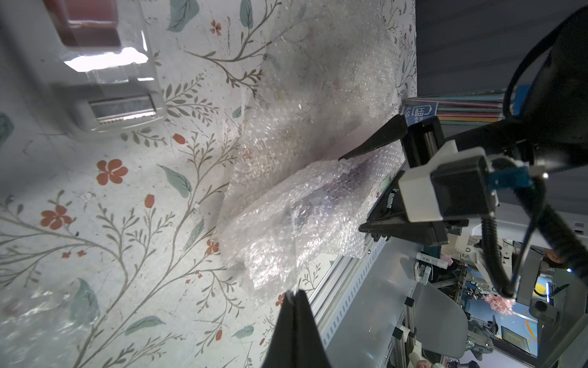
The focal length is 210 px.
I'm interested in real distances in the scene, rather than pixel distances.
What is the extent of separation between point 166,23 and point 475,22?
65.5cm

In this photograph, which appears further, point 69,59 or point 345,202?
point 345,202

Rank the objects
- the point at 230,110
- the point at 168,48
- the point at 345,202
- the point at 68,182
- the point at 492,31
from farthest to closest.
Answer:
the point at 492,31 → the point at 345,202 → the point at 230,110 → the point at 168,48 → the point at 68,182

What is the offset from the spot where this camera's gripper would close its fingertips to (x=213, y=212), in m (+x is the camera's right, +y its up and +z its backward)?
(-0.075, 0.026, -0.095)

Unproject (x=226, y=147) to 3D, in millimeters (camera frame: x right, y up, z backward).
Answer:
(-63, 31, -191)

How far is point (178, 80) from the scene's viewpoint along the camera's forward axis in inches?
6.20

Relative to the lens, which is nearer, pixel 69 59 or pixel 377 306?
pixel 69 59

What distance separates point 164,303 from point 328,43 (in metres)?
0.326

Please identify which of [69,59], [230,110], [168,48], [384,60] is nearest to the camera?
[69,59]

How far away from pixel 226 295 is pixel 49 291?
126mm

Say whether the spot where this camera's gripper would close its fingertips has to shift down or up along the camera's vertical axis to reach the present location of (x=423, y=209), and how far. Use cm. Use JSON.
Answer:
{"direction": "up", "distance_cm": 3.6}

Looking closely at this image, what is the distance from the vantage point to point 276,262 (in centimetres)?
18.4

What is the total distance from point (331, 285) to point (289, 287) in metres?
0.194

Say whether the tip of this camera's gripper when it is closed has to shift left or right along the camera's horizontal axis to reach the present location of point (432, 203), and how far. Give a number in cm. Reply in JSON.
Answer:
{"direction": "right", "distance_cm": 8.3}

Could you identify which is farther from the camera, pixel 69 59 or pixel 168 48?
pixel 168 48

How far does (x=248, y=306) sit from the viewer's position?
0.767ft

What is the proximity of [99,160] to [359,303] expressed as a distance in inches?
19.42

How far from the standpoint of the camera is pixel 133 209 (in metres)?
0.147

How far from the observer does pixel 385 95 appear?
415mm

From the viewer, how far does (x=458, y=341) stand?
100.7 centimetres

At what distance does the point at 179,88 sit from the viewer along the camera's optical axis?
0.158 m

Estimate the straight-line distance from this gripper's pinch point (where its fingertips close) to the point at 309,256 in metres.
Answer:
0.116

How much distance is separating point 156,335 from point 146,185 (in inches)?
4.59

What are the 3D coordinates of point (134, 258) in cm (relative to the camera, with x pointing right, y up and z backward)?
(-11.7, -5.2, -15.2)

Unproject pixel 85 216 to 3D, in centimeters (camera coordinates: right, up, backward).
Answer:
(-13.2, -2.0, -13.0)

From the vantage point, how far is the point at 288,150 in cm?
24.8

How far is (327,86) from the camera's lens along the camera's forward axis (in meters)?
0.285
